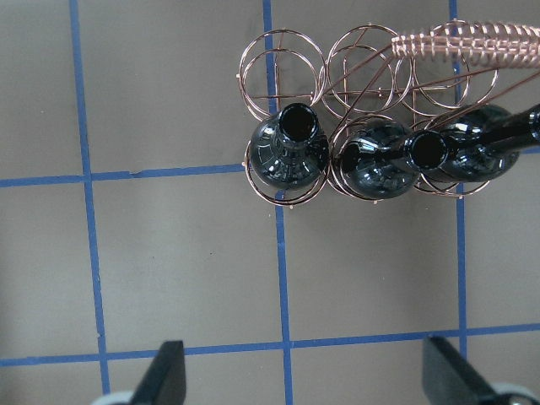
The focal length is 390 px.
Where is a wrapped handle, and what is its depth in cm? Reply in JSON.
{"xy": [472, 39], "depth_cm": 17.9}
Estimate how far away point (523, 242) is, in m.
0.52
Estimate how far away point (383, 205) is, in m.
0.51
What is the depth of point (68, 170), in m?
0.50
